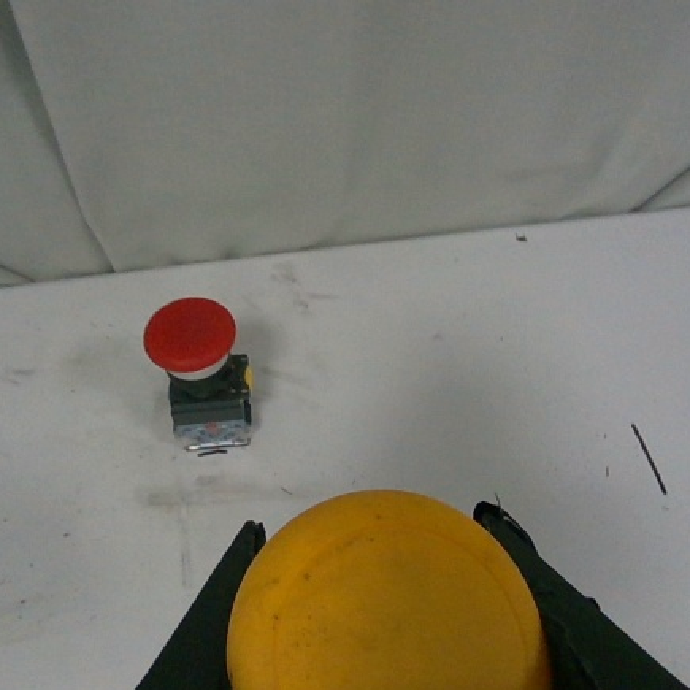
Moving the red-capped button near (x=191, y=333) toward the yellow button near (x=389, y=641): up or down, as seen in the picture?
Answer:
Down
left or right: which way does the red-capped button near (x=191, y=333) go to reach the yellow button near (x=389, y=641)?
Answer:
Right
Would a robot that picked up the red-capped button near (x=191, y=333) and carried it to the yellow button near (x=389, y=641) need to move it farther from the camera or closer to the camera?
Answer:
Closer
